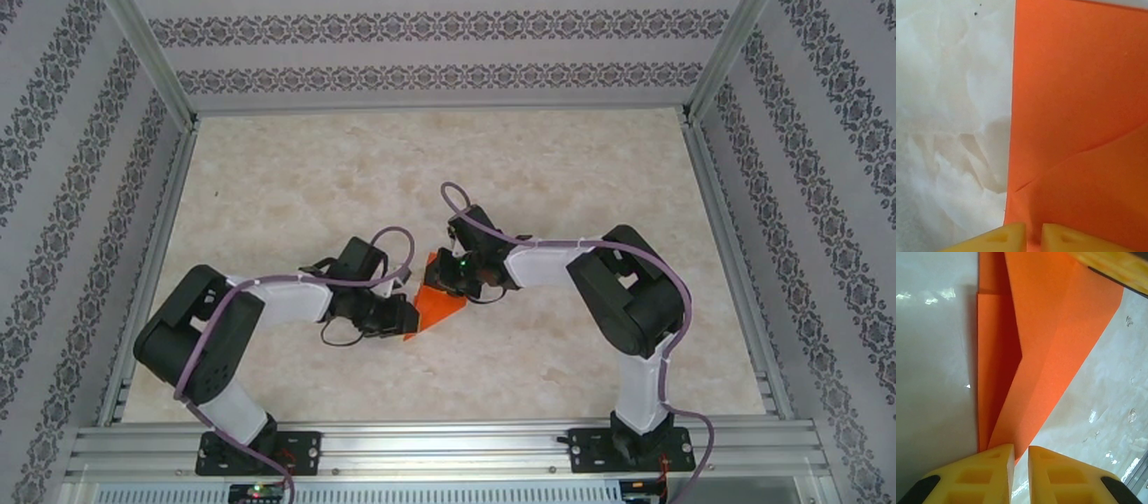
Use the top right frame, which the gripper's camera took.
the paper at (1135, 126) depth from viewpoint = 6 centimetres.
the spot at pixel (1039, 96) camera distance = 8 centimetres.
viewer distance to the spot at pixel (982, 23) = 9 centimetres.
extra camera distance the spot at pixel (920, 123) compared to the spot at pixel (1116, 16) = 7 centimetres.
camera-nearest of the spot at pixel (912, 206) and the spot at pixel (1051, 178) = The spot at pixel (1051, 178).
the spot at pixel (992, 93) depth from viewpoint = 9 centimetres.
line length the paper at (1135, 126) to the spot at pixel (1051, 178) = 3 centimetres.
